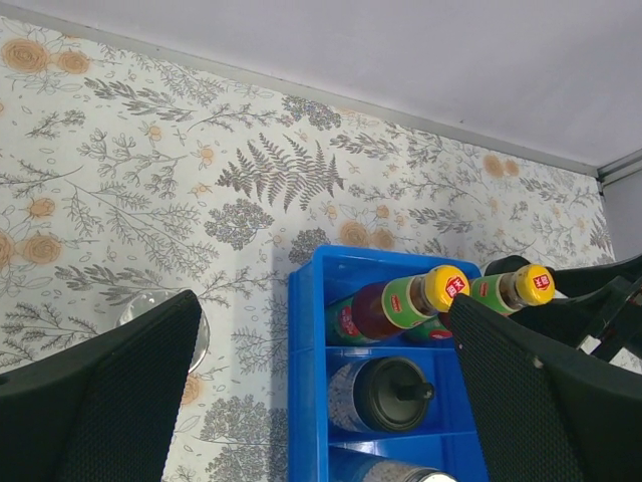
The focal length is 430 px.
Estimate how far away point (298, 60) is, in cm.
52.6
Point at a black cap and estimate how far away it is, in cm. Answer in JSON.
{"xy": [393, 391], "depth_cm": 34.9}
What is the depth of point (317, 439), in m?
0.343
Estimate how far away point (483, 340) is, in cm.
11.8
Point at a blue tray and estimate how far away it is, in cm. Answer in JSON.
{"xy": [440, 446], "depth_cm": 47.6}
